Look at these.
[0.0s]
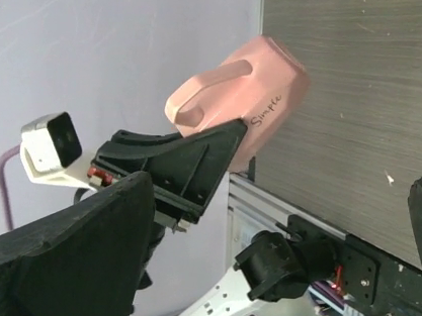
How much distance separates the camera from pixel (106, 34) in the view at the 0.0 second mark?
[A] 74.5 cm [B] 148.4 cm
[A] 74.5 cm
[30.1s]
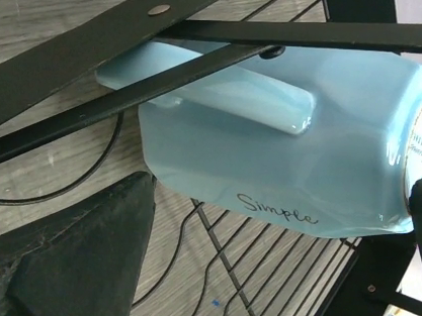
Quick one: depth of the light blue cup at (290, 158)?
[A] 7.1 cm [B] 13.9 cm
[B] 13.9 cm
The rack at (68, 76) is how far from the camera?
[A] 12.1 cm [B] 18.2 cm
[A] 12.1 cm
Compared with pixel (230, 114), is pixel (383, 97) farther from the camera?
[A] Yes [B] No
[B] No
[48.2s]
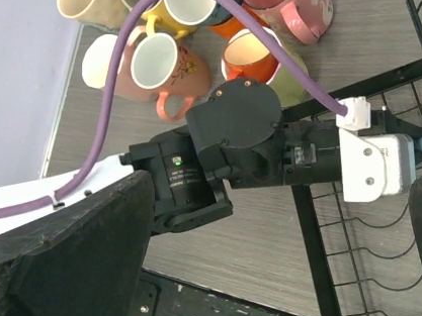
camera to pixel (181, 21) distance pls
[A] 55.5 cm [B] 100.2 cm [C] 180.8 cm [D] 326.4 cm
[A] 55.5 cm
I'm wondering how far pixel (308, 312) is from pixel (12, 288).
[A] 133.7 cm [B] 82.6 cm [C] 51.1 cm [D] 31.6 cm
[C] 51.1 cm
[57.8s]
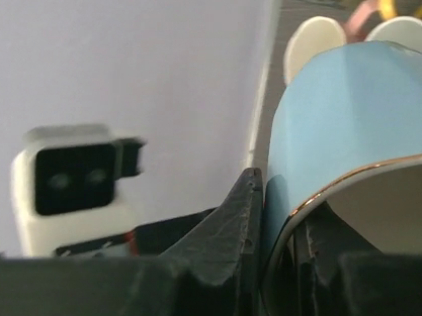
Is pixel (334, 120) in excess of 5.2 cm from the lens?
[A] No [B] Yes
[B] Yes
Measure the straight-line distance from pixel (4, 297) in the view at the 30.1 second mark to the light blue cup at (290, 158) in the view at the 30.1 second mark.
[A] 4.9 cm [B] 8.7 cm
[B] 8.7 cm
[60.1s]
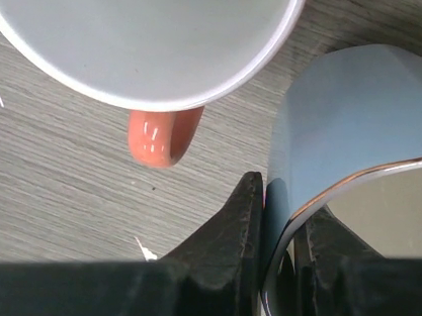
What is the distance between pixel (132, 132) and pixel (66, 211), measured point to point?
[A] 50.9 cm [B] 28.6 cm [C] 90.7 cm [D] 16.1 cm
[D] 16.1 cm
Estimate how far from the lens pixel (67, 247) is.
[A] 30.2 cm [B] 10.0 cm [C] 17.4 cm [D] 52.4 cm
[A] 30.2 cm
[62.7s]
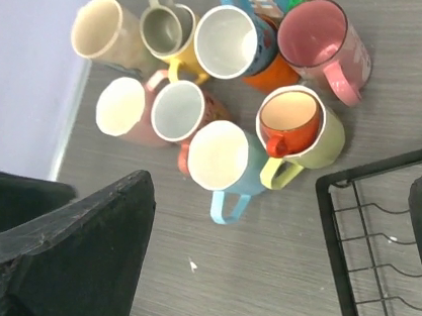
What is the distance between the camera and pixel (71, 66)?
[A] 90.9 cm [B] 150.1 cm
[A] 90.9 cm
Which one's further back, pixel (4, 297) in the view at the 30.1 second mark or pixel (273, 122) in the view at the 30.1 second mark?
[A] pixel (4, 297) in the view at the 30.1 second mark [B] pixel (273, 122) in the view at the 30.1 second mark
[B] pixel (273, 122) in the view at the 30.1 second mark
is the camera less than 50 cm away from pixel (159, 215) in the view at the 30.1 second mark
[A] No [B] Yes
[B] Yes
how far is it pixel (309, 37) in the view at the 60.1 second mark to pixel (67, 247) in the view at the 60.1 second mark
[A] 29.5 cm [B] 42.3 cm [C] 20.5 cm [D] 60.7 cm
[C] 20.5 cm
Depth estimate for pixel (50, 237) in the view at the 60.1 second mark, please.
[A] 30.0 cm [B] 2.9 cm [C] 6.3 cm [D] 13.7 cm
[A] 30.0 cm
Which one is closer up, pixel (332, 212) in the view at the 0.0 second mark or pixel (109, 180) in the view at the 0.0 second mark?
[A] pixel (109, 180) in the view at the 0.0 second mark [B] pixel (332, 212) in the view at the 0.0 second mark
[A] pixel (109, 180) in the view at the 0.0 second mark
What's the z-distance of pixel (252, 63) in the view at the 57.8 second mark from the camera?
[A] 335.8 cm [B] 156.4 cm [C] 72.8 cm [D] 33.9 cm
[C] 72.8 cm
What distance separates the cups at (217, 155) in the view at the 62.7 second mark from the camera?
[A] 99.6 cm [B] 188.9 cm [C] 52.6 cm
[C] 52.6 cm
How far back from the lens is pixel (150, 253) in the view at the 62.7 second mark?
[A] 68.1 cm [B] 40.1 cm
[A] 68.1 cm
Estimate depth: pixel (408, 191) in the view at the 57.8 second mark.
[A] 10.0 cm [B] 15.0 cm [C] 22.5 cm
[B] 15.0 cm
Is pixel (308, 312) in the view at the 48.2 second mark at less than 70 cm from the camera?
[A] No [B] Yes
[B] Yes
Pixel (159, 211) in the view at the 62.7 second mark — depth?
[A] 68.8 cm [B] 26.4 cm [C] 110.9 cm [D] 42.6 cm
[A] 68.8 cm
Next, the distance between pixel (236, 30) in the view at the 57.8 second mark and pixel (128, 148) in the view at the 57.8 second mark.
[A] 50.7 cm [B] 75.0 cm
[A] 50.7 cm
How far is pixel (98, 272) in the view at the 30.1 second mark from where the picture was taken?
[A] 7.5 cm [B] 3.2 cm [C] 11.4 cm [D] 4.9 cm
[C] 11.4 cm
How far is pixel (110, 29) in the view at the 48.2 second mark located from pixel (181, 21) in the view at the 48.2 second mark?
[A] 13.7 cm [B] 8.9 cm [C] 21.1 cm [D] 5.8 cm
[C] 21.1 cm
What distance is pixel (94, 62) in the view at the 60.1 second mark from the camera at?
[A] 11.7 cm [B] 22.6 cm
[A] 11.7 cm
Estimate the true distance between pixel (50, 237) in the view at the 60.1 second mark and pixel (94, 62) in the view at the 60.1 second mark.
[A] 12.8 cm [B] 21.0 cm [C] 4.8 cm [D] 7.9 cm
[B] 21.0 cm
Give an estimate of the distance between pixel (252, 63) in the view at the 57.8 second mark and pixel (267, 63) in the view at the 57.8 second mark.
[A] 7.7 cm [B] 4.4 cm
[A] 7.7 cm
